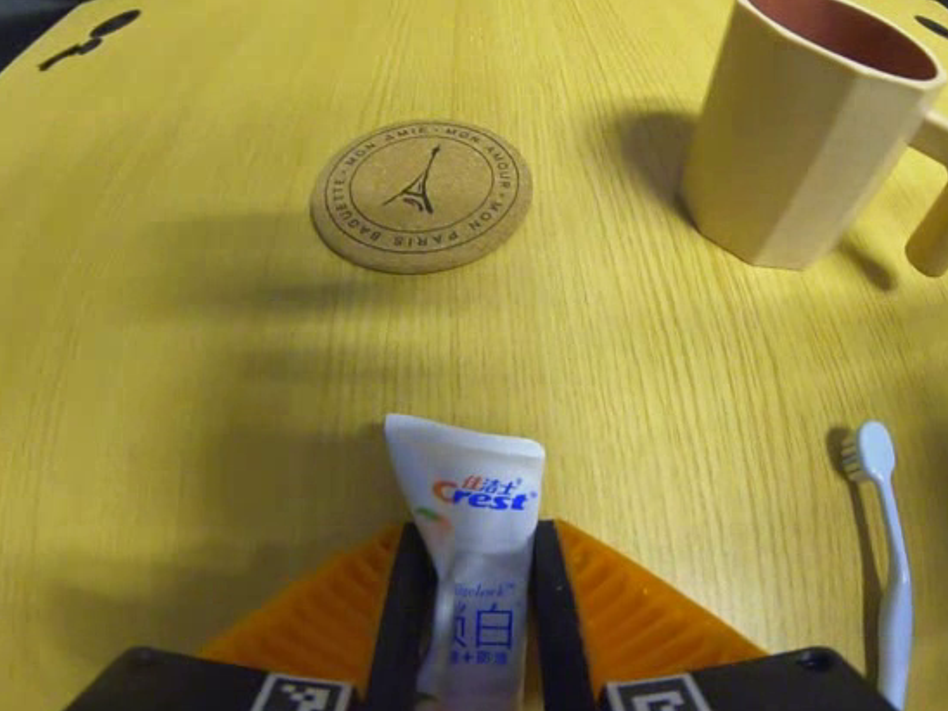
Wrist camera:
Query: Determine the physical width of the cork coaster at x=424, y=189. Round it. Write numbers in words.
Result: Nine centimetres.
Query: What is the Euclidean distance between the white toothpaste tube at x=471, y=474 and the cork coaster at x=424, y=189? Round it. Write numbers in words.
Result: Fourteen centimetres.
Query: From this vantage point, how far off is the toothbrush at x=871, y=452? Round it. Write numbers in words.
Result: Fifteen centimetres.
